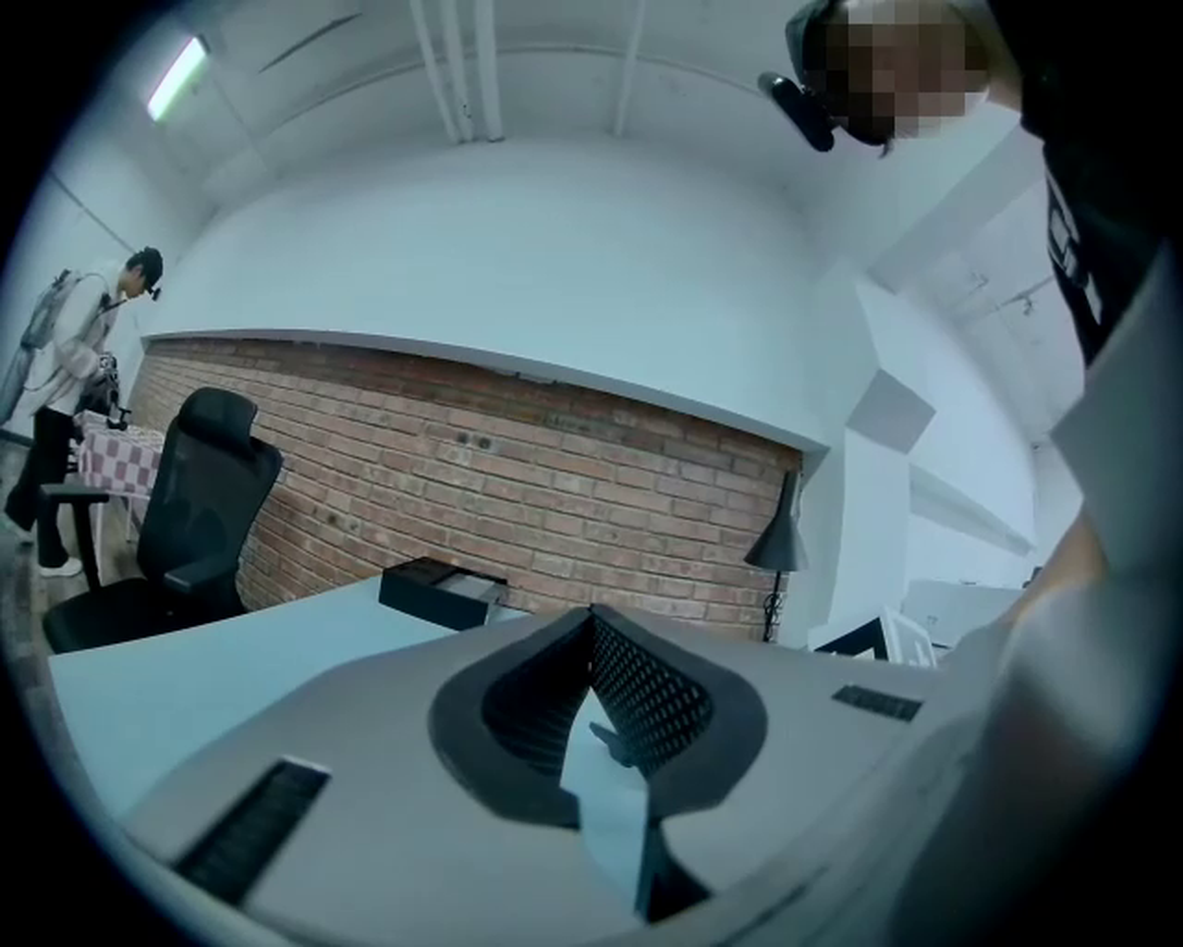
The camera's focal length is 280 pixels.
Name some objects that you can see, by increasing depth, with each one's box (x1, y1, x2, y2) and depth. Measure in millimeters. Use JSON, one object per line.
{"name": "black desk lamp", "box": [745, 470, 808, 642], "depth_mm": 506}
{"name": "black storage box", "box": [379, 559, 506, 631], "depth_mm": 507}

